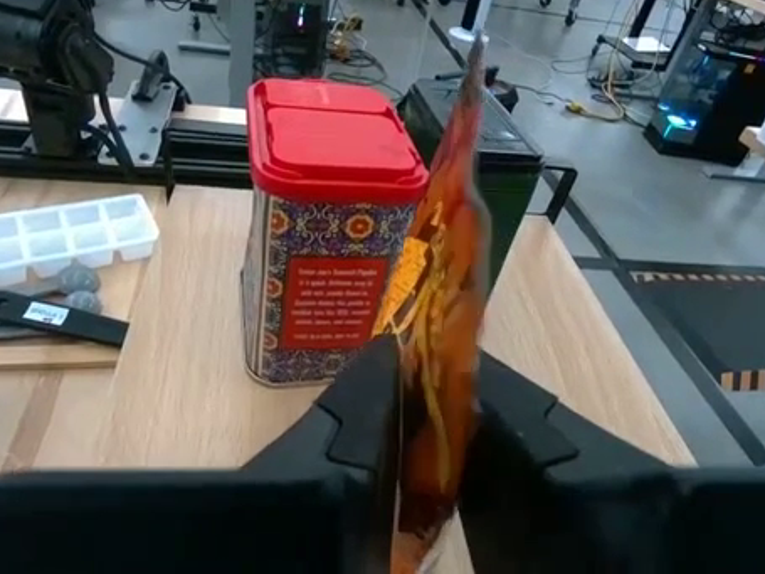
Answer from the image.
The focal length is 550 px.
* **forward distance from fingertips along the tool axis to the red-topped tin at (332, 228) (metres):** 0.04
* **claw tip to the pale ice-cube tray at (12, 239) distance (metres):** 0.39
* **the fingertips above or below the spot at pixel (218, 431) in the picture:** above
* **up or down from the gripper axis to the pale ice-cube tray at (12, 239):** down
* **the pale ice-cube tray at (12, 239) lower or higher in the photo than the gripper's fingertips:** higher
